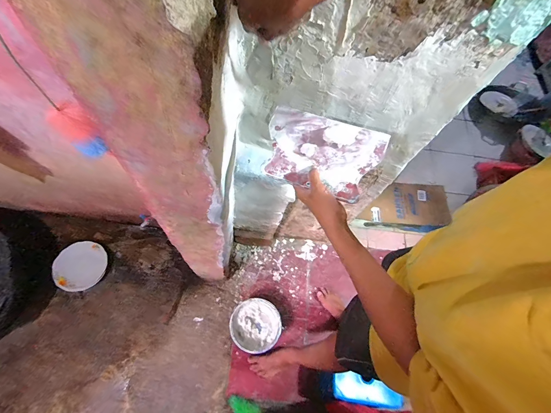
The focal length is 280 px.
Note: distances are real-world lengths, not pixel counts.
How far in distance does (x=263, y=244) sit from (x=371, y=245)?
0.572 meters

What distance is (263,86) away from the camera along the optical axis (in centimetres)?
54.5

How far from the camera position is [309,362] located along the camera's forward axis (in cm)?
102.5

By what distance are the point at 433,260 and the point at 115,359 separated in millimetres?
1289

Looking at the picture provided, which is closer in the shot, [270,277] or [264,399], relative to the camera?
[264,399]

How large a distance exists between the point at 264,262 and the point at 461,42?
3.534 feet

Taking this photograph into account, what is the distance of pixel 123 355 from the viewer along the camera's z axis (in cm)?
116.6

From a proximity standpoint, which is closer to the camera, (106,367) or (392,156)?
(392,156)

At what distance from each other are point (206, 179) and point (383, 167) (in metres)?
0.546

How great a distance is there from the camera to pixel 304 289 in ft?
4.253

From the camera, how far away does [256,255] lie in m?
1.333

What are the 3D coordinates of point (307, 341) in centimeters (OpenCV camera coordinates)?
(13.5, 57.1, 119.2)

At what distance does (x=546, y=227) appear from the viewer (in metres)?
0.238

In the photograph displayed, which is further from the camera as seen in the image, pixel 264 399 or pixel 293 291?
pixel 293 291

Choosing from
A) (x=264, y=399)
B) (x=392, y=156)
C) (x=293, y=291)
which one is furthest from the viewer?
(x=293, y=291)

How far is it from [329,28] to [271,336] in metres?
1.109

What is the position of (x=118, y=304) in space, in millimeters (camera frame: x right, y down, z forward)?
(-711, 444, 1277)

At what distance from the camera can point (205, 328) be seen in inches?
46.90

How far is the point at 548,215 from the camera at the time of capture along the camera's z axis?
0.239 m

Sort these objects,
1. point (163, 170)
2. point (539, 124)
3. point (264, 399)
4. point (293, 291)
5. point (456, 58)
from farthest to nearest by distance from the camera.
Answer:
point (539, 124)
point (293, 291)
point (264, 399)
point (456, 58)
point (163, 170)

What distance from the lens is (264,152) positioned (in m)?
0.721

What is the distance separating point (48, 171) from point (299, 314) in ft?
3.599

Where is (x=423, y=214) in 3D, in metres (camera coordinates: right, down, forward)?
(0.897, 0.047, 1.713)
